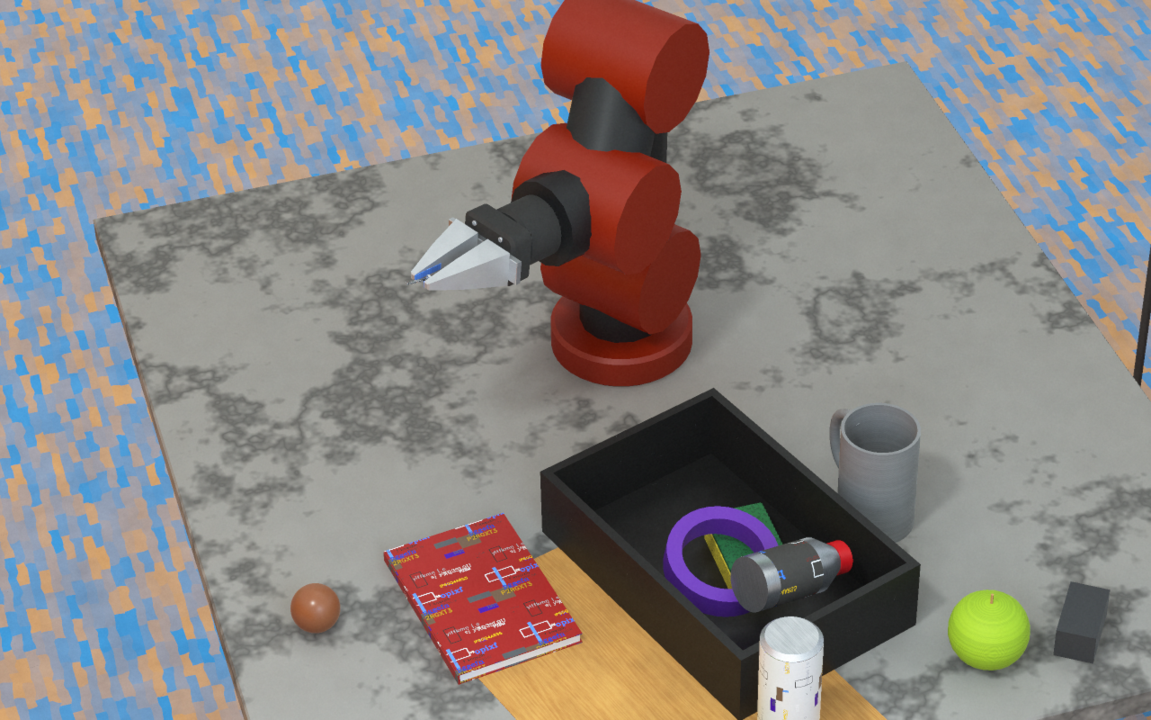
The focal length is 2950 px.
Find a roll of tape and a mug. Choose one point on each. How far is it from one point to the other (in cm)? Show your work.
Roll of tape: pixel (704, 526), depth ≈ 266.1 cm
Mug: pixel (878, 463), depth ≈ 266.4 cm
Gap in the image plane ≈ 16.7 cm
Depth gap = 266.4 - 266.1 = 0.3 cm
Total distance = √(gap in the image plane² + depth gap²) = √(16.7² + 0.3²) = 16.7 cm
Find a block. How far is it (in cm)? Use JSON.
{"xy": [1081, 622], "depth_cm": 260.4}
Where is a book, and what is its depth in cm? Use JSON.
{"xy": [482, 598], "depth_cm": 266.8}
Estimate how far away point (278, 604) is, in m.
2.684
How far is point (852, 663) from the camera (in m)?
2.613
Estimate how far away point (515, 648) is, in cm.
261.8
